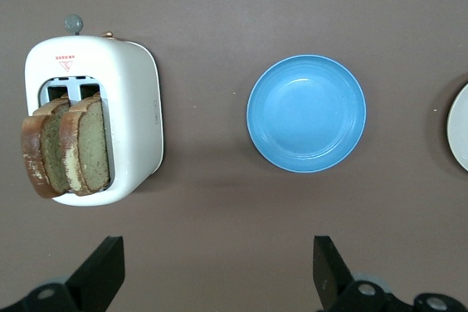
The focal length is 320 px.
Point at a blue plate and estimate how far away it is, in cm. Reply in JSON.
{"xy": [306, 109], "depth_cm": 55.2}
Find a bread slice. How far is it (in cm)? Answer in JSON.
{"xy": [41, 146], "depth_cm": 34.1}
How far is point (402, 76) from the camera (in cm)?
54.6
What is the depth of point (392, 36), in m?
0.536
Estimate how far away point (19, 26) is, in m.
0.546
